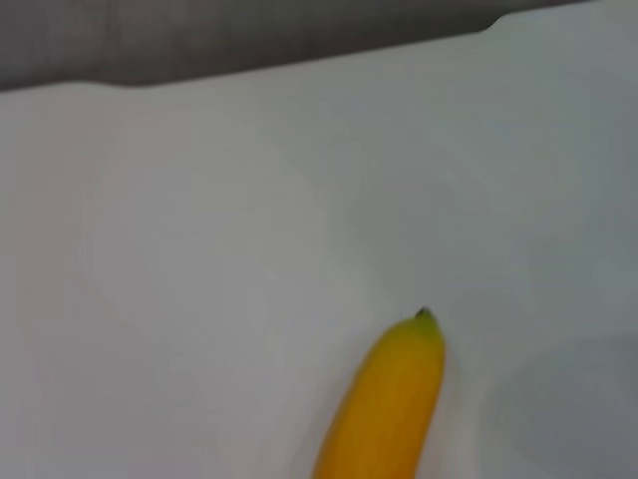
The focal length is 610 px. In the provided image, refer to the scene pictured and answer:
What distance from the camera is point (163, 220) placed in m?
0.337

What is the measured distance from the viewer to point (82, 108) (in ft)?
1.285

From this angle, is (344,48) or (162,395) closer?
(162,395)

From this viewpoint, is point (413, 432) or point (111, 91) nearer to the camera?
point (413, 432)

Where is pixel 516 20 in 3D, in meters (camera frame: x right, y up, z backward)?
(0.168, 0.183, -0.505)

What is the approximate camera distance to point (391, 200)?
0.361m

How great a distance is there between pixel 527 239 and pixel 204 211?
7.25 inches

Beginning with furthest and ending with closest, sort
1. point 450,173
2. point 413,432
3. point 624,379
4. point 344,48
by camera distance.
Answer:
point 344,48 > point 450,173 > point 624,379 > point 413,432

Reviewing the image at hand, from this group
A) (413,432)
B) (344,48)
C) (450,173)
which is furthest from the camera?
(344,48)

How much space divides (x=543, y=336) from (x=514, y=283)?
0.107 feet

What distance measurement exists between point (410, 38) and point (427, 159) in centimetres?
15.5

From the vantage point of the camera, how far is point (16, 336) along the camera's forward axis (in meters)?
0.282

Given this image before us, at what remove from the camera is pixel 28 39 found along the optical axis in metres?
0.389

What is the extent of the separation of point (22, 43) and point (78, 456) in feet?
0.888

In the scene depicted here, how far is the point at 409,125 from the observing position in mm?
407

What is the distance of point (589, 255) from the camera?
343 millimetres

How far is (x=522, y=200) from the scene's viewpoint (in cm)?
36.7

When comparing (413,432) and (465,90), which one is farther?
(465,90)

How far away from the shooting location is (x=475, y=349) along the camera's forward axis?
0.986 ft

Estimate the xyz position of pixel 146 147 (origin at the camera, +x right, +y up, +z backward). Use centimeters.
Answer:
(-10.2, 5.8, -37.3)

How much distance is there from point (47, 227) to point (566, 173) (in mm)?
307

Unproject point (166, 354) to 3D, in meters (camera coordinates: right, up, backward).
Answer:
(-0.067, -0.052, -0.283)

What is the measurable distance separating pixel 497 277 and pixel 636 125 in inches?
7.07
